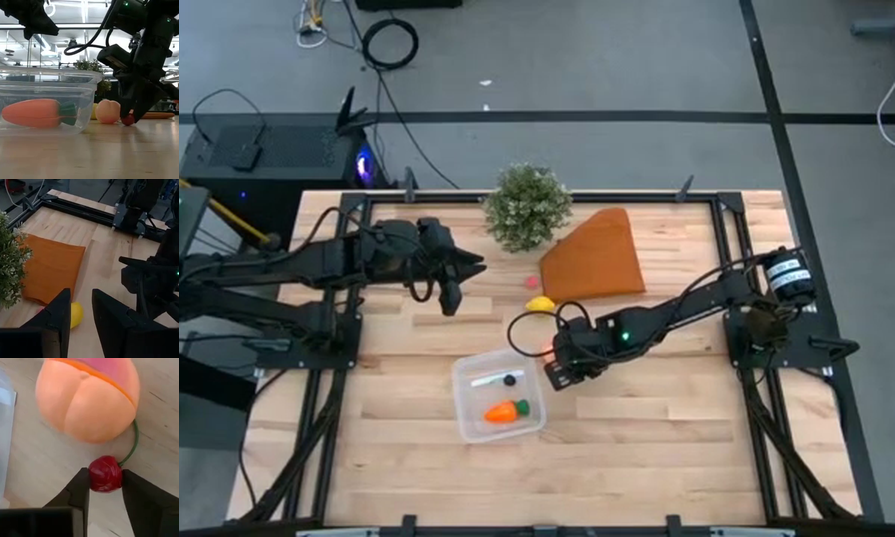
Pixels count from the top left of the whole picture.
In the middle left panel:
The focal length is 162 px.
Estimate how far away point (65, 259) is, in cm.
47.2
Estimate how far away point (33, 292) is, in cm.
37.5
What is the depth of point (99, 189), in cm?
320.1
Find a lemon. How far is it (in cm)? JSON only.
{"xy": [76, 314], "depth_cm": 32.8}
